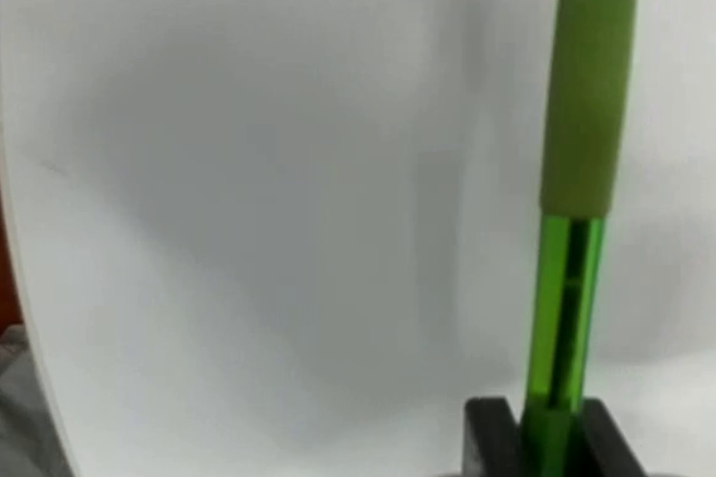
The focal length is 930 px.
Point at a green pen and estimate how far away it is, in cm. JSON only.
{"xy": [590, 67], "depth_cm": 13.3}
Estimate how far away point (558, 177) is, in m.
0.14
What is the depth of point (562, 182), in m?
0.14
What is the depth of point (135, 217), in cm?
20.0
